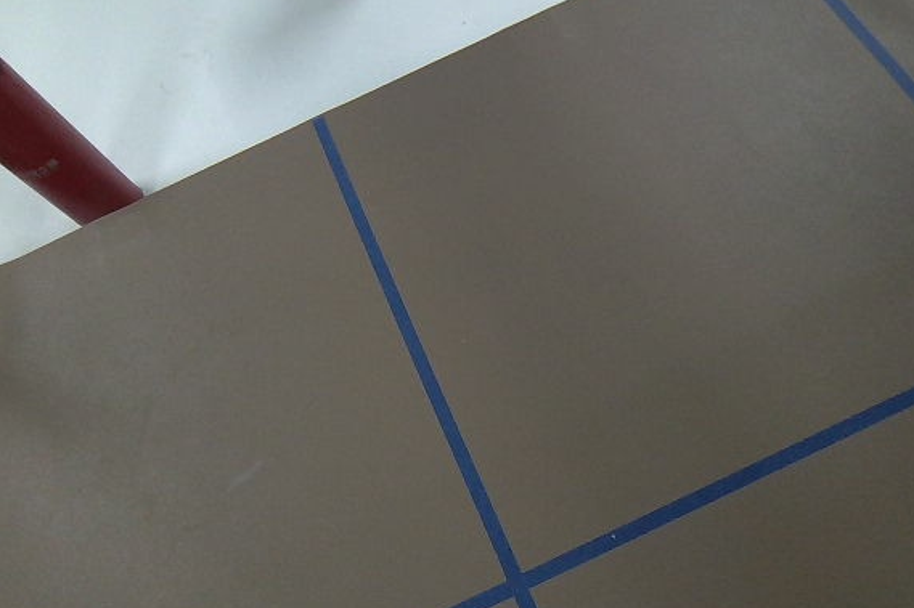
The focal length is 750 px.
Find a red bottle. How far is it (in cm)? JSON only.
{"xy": [39, 137], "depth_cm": 54.7}
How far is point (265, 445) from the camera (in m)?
0.511
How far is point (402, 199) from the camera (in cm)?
56.2
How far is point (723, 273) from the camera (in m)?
0.505
